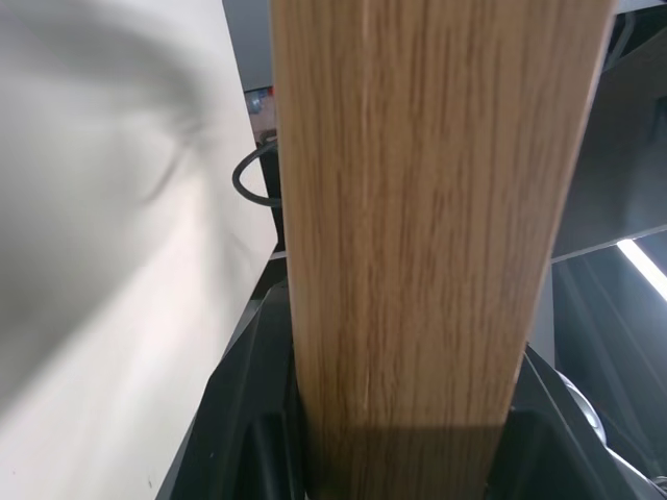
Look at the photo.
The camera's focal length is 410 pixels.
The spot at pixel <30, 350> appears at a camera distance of 17.6 cm.
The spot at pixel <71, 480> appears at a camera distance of 18.7 cm.
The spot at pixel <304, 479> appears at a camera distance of 6.4 cm.
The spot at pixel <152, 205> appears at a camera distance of 30.1 cm.
